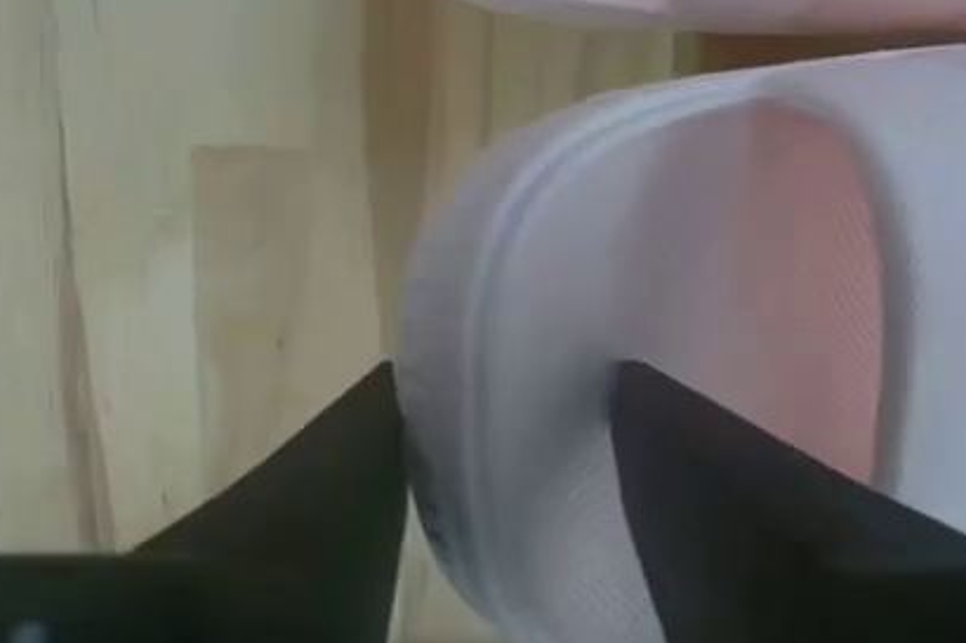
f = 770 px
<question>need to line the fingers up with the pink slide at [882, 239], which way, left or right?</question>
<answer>right</answer>
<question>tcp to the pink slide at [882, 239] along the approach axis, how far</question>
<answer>roughly 1.1 cm</answer>
